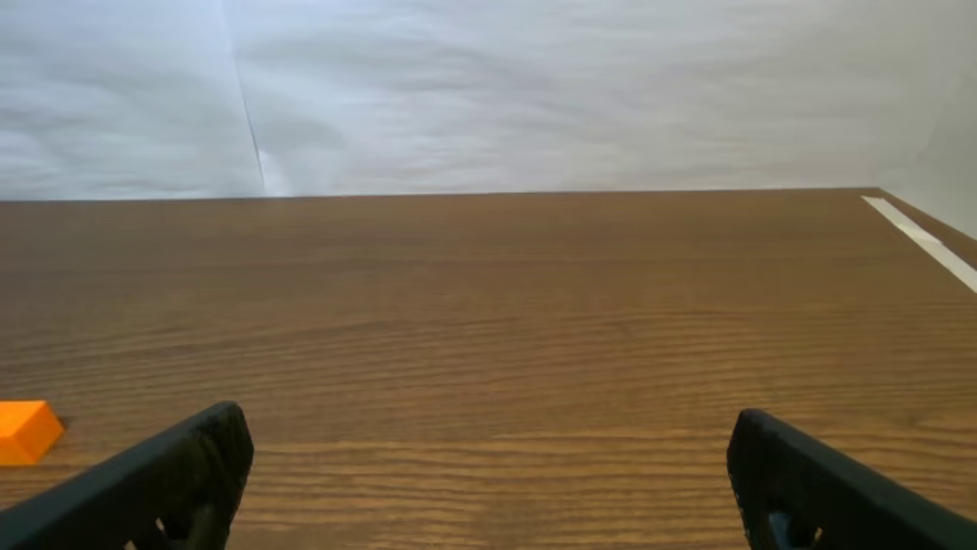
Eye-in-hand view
**How far must the arm move sideways so the gripper is aligned with the orange cube at pixel (32, 428) in cm?**
left: 27.1

**How far to go forward till I'm level with the orange cube at pixel (32, 428) in cm? Digits only.**
13.9

